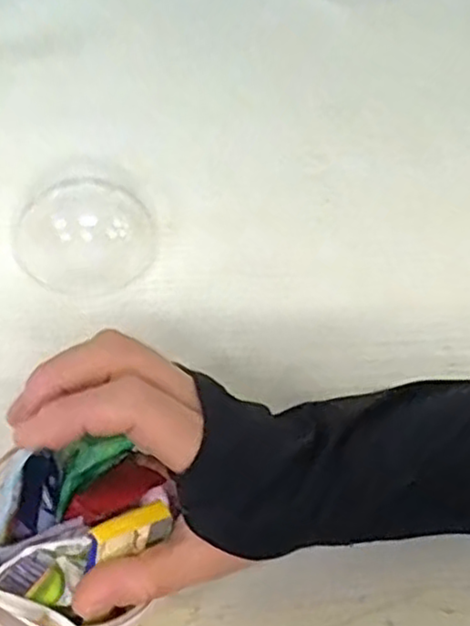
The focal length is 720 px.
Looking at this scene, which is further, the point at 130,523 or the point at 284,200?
the point at 284,200

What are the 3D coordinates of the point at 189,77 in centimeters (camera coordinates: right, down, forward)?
(-3.2, -14.3, 48.7)

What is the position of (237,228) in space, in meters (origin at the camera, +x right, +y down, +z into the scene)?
(-0.001, -0.045, 0.427)

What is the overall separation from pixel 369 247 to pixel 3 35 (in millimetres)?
266

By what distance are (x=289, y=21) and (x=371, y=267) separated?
0.196 metres

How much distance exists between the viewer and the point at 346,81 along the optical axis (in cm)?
49.8

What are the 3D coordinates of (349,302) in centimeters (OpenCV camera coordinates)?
(6.0, -0.3, 41.1)

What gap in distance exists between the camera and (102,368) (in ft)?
0.824

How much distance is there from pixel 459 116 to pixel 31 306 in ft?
0.937

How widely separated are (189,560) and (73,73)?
1.092 feet

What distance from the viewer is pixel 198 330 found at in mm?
384

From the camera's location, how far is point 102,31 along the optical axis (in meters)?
0.493

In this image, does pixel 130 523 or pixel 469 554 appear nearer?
pixel 130 523

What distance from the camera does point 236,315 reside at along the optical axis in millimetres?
395

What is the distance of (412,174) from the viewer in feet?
1.524

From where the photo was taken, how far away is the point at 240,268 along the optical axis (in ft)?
1.352

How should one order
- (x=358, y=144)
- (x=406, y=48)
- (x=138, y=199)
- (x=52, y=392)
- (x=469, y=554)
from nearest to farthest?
1. (x=52, y=392)
2. (x=469, y=554)
3. (x=138, y=199)
4. (x=358, y=144)
5. (x=406, y=48)

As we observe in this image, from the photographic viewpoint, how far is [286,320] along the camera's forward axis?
0.400m

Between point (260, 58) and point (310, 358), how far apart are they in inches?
8.52

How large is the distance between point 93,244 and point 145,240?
34 mm

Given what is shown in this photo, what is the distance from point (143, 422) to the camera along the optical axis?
23.6 cm

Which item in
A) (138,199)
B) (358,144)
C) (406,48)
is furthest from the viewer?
(406,48)
